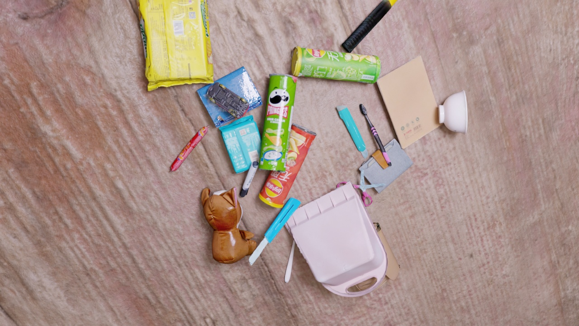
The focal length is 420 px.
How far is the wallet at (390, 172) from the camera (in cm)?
115.2
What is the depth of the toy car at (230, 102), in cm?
98.6
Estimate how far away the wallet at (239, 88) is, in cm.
101.9
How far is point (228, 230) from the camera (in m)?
1.005
